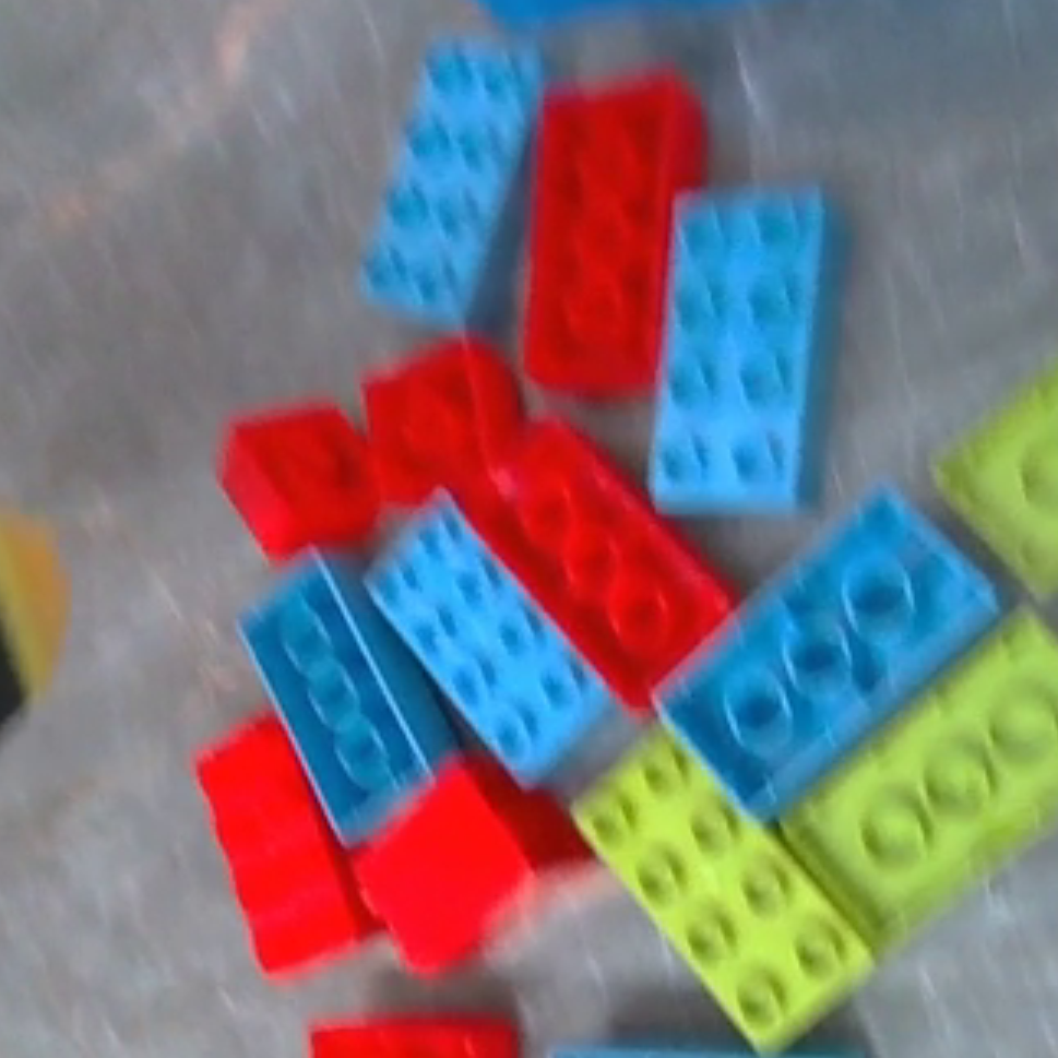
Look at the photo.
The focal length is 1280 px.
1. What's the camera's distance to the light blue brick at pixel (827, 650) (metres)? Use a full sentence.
The camera is separated from the light blue brick at pixel (827, 650) by 0.25 m.
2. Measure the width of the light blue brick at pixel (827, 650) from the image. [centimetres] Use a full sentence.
The width across the light blue brick at pixel (827, 650) works out to 3 cm.
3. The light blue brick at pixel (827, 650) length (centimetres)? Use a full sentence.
The actual length of the light blue brick at pixel (827, 650) is close to 6 cm.
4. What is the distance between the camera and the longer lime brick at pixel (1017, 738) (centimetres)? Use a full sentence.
In camera coordinates, the longer lime brick at pixel (1017, 738) has a depth of 24 cm.
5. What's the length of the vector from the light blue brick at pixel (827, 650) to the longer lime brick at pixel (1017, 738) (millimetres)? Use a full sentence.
The distance of the light blue brick at pixel (827, 650) from the longer lime brick at pixel (1017, 738) is about 39 mm.
